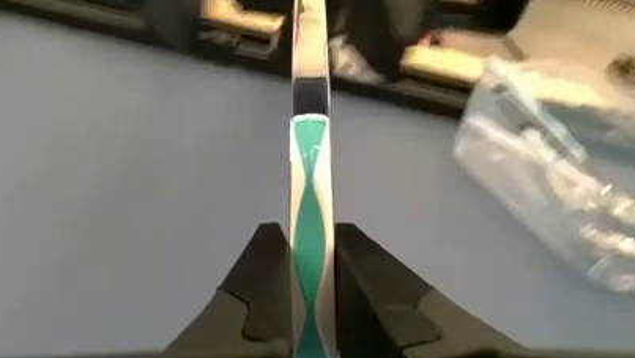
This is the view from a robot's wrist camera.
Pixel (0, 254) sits 26.4 cm from the camera.
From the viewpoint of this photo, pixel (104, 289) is 26.7 cm away.
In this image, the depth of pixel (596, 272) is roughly 39.7 cm.
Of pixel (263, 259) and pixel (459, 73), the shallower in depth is pixel (263, 259).
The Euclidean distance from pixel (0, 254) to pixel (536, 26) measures 393.3 cm.
